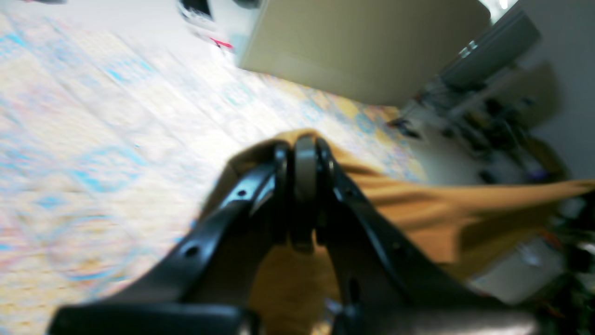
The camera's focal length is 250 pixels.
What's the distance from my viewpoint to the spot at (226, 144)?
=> About 22.4 inches.
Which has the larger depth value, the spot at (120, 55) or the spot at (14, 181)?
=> The spot at (120, 55).
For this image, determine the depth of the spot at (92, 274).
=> About 13.2 inches.
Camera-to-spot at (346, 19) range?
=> About 27.9 inches.
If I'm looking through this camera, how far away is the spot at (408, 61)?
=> About 34.8 inches.
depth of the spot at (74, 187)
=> About 15.0 inches.
